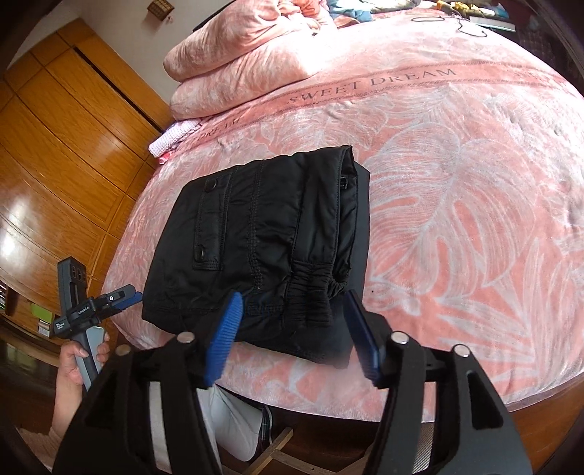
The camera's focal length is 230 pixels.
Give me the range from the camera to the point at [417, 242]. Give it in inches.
7.9 inches
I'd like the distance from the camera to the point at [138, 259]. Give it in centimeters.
49.8 centimeters
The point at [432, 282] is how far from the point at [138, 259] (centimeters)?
63.5 centimeters
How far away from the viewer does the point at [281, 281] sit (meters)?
0.181 meters
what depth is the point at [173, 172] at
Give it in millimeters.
653 millimeters
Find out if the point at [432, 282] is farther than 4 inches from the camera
Yes
